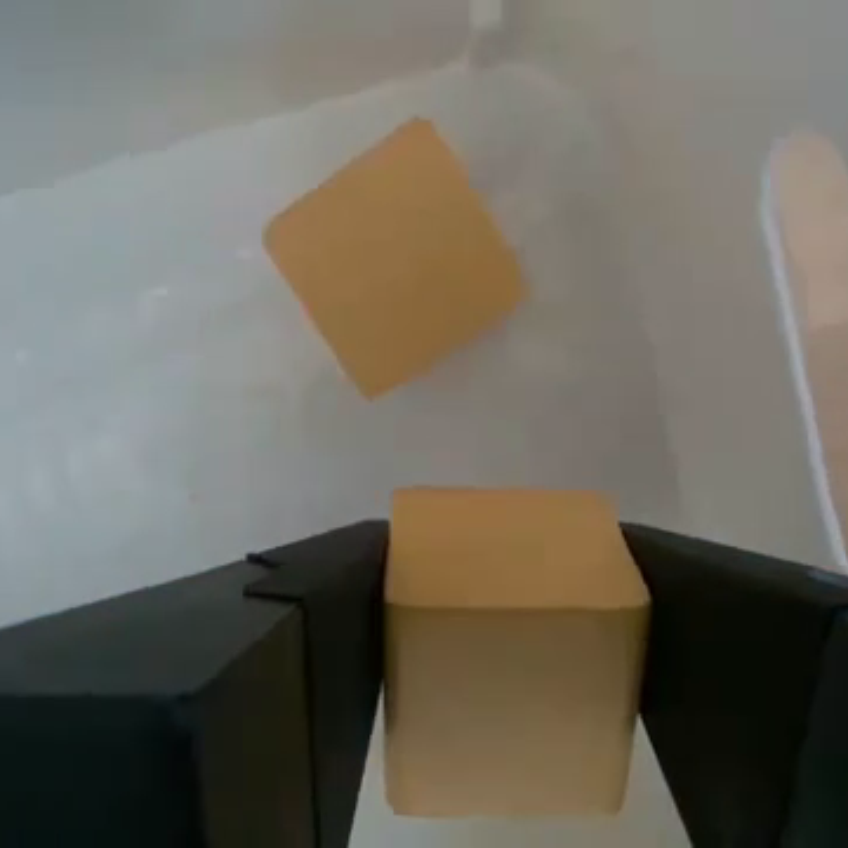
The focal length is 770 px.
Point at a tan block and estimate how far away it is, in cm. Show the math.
Location: (517, 599)
Edges: (387, 652), (644, 652)
Span in pixels = 644 - 387 = 257 px
Physical span ~ 3.0 cm
Depth = focal length * physical span / span in pixels = 770 * 3.0 / 257 = 9.0 cm
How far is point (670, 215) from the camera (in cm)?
14.4
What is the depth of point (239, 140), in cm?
13.8
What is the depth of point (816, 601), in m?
0.063
